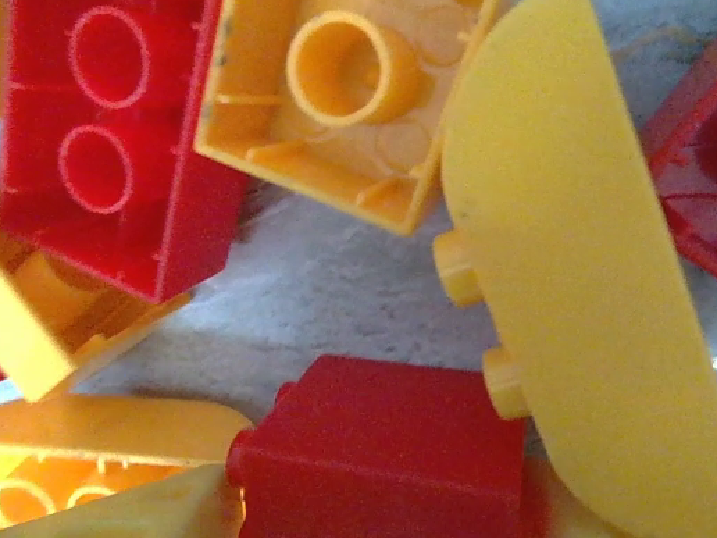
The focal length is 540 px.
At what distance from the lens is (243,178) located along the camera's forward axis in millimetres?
91

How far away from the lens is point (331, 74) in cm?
7.4

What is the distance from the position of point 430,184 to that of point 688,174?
38mm

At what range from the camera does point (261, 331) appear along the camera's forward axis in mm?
107

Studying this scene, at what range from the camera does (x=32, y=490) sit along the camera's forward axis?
9.8cm

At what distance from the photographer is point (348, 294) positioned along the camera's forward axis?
98 mm

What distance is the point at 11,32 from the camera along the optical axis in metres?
0.077

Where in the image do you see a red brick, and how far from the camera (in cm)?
(368, 463), 7.1 cm

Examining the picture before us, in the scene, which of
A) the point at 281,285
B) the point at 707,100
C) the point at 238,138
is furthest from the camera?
the point at 281,285

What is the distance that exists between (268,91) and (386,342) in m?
0.047

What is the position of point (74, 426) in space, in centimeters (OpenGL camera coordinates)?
(-5.3, -2.9, -10.1)

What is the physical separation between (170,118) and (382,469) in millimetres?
61

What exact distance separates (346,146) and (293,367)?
0.047 meters

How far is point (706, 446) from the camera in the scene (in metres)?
0.055

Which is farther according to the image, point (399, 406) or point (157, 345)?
point (157, 345)

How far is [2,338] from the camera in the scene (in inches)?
3.32

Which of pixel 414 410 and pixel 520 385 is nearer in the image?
pixel 520 385

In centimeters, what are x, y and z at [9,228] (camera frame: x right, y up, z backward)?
(-5.5, 0.6, -8.6)
